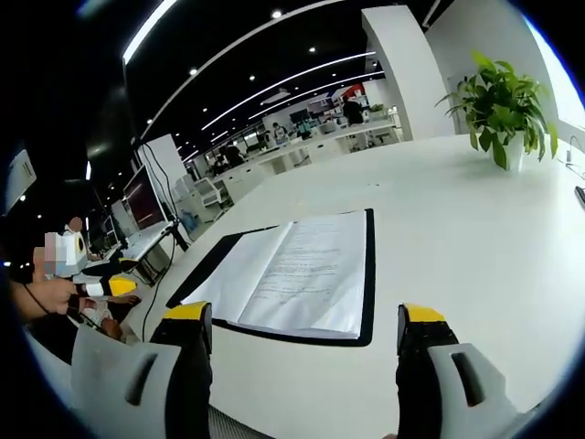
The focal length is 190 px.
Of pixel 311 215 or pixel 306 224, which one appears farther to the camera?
pixel 311 215

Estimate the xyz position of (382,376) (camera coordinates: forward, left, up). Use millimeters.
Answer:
(138, -84, -156)

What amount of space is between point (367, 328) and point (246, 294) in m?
0.215

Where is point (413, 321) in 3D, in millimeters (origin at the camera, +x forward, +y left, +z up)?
(73, -54, -47)

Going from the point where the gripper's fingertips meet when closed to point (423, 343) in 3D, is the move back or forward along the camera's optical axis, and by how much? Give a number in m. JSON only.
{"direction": "back", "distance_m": 0.069}

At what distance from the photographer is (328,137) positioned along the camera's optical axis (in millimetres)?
2383

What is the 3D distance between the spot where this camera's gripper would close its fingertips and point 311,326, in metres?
0.109

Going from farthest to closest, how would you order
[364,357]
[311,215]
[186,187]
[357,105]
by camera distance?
[357,105], [186,187], [311,215], [364,357]

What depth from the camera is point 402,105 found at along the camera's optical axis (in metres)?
2.028

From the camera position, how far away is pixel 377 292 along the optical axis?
237 mm

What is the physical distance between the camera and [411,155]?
679mm

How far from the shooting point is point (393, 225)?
346 mm

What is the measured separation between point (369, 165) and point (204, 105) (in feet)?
15.590

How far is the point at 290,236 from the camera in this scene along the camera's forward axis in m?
0.438

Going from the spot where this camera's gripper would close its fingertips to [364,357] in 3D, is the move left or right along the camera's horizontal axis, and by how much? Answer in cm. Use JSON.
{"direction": "right", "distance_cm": 6.6}

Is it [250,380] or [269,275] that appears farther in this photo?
[269,275]

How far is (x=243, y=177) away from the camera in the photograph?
8.900 feet

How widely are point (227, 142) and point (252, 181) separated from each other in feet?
11.643

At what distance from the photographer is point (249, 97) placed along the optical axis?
4402 mm

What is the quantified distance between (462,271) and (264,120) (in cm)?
648.5

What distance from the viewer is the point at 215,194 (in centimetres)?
309.1

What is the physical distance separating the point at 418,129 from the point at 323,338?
284.5 cm

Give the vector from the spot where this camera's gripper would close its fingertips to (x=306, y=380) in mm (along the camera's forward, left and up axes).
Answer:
(38, -3, -114)

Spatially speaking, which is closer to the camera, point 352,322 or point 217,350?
point 352,322

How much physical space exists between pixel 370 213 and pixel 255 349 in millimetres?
353

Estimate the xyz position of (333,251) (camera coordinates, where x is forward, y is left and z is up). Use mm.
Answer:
(338, -58, -50)

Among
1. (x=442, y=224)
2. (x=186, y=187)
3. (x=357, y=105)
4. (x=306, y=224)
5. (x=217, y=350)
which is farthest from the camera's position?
(x=357, y=105)
